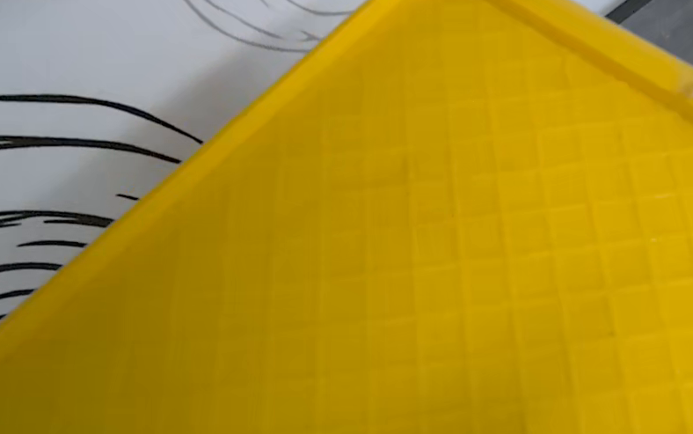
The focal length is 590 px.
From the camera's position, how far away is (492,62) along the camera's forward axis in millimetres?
145

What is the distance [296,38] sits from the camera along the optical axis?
35.3 centimetres

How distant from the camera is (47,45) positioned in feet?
0.992

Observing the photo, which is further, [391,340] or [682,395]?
[391,340]

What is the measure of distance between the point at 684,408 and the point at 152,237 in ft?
0.382

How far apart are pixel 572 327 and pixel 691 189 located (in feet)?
0.131

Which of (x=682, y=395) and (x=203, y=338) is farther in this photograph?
(x=203, y=338)

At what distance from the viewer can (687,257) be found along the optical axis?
0.106 metres

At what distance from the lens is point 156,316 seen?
13.6 cm

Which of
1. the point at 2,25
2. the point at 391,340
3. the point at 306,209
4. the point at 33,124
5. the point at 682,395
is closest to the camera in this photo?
the point at 682,395

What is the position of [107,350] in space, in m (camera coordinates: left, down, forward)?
(0.045, 0.026, 0.135)

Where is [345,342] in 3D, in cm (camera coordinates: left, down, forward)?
(-0.1, 2.4, 12.1)

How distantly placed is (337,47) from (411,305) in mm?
69

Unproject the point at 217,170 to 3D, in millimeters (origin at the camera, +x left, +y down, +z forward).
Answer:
(27, -9, 151)

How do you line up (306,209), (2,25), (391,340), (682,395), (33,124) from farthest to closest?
1. (33,124)
2. (2,25)
3. (306,209)
4. (391,340)
5. (682,395)

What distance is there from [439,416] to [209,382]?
1.80 inches

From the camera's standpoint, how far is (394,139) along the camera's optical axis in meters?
0.142

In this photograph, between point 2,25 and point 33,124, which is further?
point 33,124

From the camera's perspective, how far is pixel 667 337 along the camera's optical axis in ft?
0.329

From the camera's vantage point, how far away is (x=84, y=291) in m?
0.145

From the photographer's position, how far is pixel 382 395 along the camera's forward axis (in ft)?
0.371

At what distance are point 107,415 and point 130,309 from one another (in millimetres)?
21
